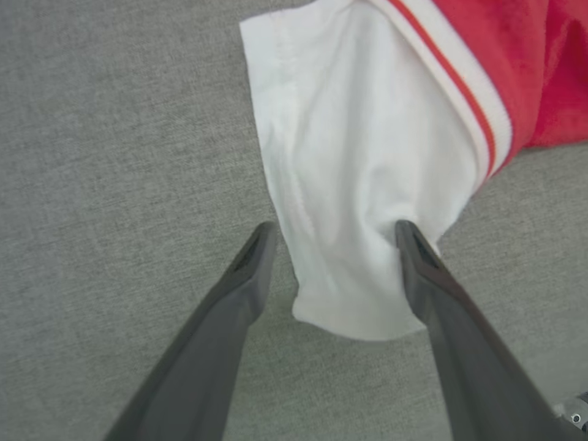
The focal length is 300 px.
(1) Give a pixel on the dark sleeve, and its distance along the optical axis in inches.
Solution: Can't see any dark sleeve
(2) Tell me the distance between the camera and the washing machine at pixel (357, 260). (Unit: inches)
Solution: Washing machine not visible
